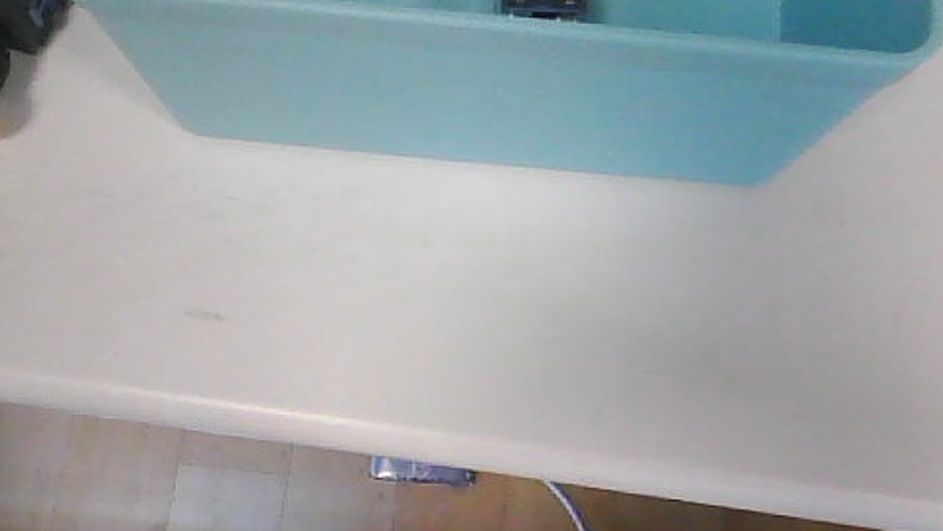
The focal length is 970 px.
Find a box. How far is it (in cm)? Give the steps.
Pixel: (713, 62)
Endpoints: (137, 66), (914, 66)
Span in the image = 914 − 137 = 777 px
True span ≈ 21.8 cm
Depth = focal length × true span / span in the image = 970 × 21.8 / 777 = 27.2 cm
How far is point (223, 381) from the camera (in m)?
0.332
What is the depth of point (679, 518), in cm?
111.7
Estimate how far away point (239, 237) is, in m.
0.343
